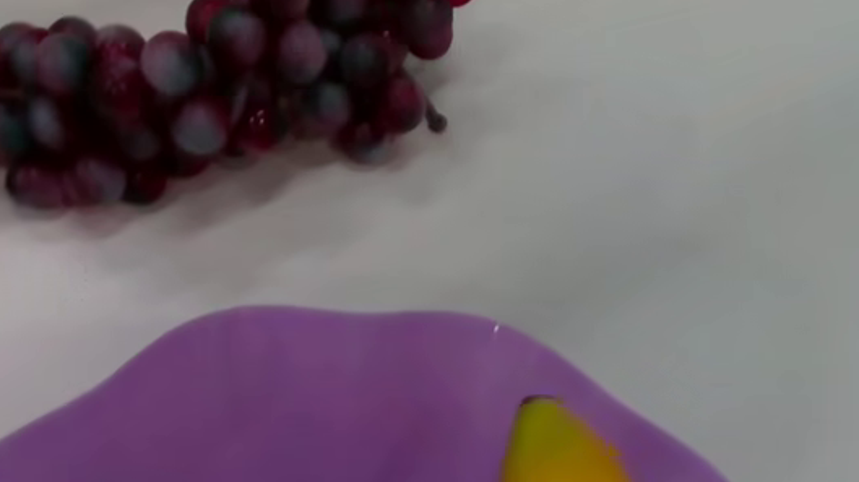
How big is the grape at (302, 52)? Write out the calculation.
Real span ≈ 1.8 cm
Edges: (302, 21), (302, 83)
Apparent span = 83 - 21 = 62 px
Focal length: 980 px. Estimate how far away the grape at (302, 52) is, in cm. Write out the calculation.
Depth = focal length * real span / apparent span = 980 * 1.8 / 62 = 28.5 cm
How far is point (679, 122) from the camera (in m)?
0.376
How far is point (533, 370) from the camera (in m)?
0.249
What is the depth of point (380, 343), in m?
0.252
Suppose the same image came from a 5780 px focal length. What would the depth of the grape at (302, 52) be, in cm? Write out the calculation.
Depth = focal length * real span / apparent span = 5780 * 1.8 / 62 = 167.8 cm
